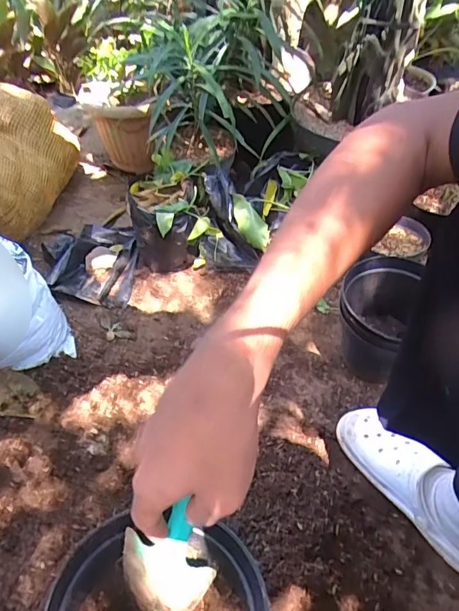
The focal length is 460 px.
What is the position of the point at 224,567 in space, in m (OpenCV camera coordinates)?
(-0.005, 0.249, 0.438)

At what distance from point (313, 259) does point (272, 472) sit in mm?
483

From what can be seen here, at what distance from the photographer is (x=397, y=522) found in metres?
0.64

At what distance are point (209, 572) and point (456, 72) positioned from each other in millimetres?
1525

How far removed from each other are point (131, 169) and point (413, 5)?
0.75 m

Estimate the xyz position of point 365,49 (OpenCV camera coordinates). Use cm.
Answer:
(24.9, -46.8, 84.3)

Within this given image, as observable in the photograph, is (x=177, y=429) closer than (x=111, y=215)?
Yes

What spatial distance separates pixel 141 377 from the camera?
839mm

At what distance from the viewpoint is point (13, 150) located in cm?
104.6

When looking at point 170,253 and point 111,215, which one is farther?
point 111,215

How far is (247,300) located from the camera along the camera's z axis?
280 millimetres

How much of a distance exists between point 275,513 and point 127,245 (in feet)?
2.22

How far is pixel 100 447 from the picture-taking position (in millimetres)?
739

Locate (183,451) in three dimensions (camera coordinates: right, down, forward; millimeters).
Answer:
(-26, 82, 259)

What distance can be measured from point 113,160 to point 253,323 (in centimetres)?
112.1

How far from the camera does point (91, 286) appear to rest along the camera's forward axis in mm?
1002

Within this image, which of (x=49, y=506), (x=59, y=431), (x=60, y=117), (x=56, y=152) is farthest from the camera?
(x=60, y=117)

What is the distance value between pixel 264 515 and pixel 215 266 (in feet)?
1.78

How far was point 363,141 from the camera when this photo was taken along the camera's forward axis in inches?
12.80

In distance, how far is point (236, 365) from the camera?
0.25 metres

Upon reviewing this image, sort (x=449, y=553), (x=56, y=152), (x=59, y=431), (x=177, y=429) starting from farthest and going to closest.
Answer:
(x=56, y=152)
(x=59, y=431)
(x=449, y=553)
(x=177, y=429)

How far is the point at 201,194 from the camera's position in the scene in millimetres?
1070

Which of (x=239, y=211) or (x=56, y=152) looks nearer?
(x=239, y=211)
